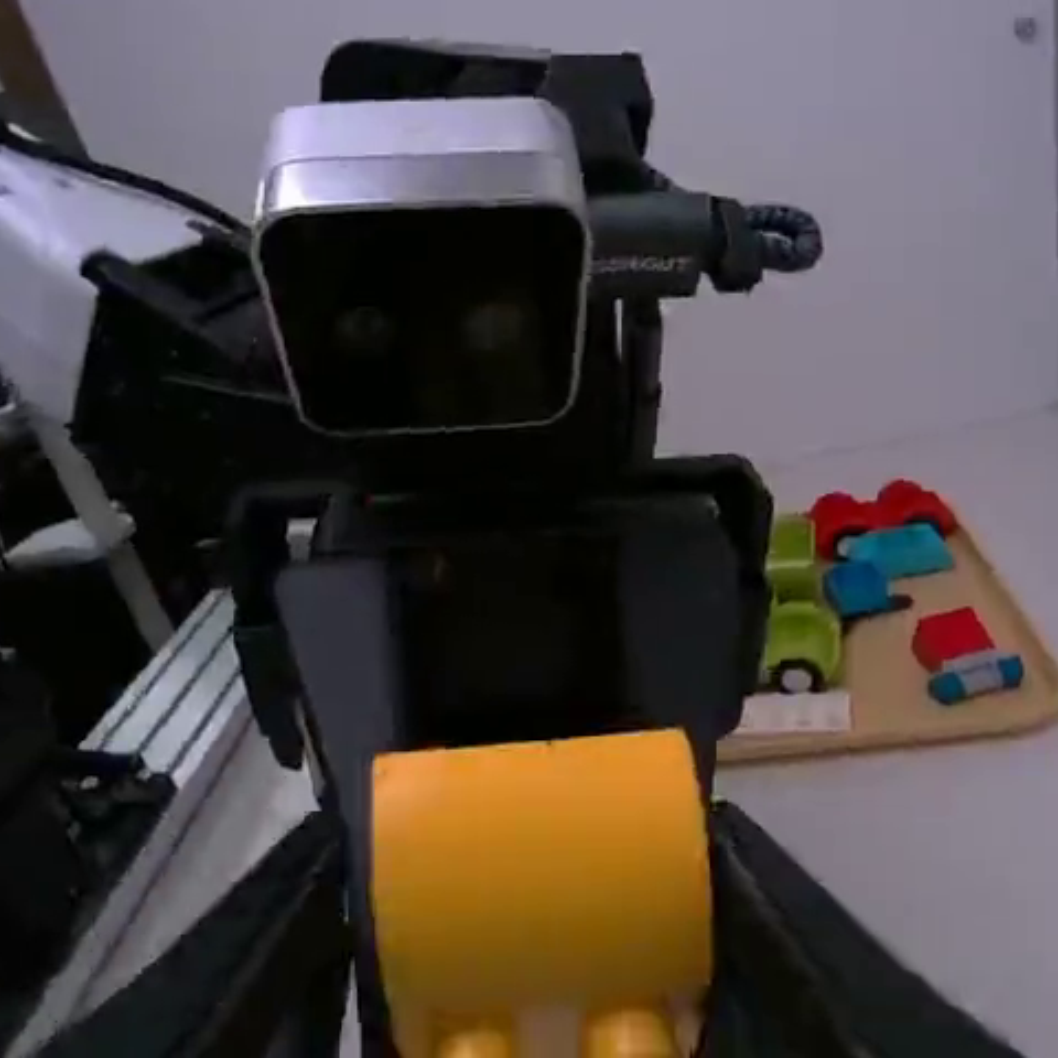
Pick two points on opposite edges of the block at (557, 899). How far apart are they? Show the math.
True size ≈ 3.1 cm
Edge pixels: (369, 911), (710, 891)
Size in the image = √((710 - 369)² + (911 - 891)²) = 342 px
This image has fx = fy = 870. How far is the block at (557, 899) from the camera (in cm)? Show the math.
Depth = focal length × true size / size in the image = 870 × 3.1 / 342 = 7.9 cm
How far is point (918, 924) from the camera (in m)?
0.36
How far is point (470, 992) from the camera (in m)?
0.08
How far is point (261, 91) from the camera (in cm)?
70.0
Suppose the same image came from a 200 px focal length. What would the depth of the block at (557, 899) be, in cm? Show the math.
Depth = focal length × true size / size in the image = 200 × 3.1 / 342 = 1.8 cm
